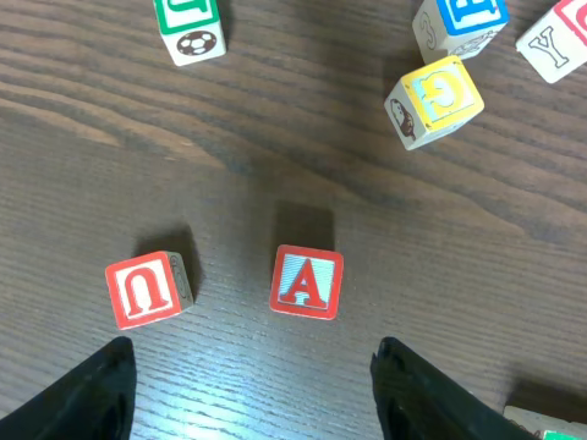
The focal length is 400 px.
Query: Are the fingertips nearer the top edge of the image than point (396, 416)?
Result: Yes.
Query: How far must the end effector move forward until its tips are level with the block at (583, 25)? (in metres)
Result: Still 0.135 m.
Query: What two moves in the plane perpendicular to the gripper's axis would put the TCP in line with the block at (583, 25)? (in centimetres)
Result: Go 15.6 cm right and 7.3 cm up.
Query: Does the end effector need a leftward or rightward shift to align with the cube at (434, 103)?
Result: I'd say right.
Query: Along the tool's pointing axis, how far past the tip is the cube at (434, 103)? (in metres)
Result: Roughly 0.118 m.
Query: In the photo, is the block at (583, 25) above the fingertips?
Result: Yes.
